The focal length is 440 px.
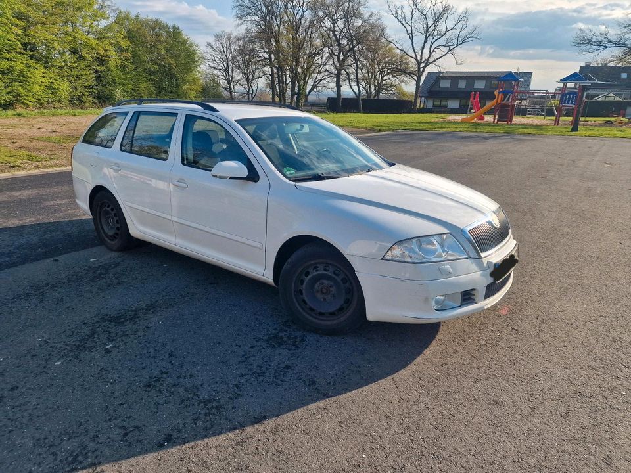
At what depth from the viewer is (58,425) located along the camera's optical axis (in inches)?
97.7

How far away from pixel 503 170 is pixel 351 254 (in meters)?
9.58

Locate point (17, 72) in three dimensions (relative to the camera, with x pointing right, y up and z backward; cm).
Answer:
(-1636, 900, -2423)

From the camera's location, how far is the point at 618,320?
3.77 m

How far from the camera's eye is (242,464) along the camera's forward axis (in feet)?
7.42

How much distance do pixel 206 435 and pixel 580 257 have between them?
4801 millimetres

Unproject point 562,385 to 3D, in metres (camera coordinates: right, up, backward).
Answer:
(1.63, -0.98, -2.91)

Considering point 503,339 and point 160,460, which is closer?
point 160,460

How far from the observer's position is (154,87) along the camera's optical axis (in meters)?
41.2

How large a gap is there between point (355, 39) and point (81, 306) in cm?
5555

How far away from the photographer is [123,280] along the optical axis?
14.6 feet

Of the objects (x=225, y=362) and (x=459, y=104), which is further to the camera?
(x=459, y=104)

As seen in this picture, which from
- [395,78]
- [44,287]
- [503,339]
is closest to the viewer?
[503,339]

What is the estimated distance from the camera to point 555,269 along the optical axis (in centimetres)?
489

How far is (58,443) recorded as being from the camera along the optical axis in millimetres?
2354

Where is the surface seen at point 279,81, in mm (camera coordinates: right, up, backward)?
(-4402, 18757, -53281)

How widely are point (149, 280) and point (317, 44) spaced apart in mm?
50728

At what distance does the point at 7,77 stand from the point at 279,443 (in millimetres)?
28663

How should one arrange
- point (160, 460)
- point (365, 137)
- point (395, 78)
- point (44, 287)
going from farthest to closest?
point (395, 78) → point (365, 137) → point (44, 287) → point (160, 460)

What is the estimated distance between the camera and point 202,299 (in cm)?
406

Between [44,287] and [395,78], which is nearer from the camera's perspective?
[44,287]

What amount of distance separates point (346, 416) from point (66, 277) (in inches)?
133

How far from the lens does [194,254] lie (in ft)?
14.1
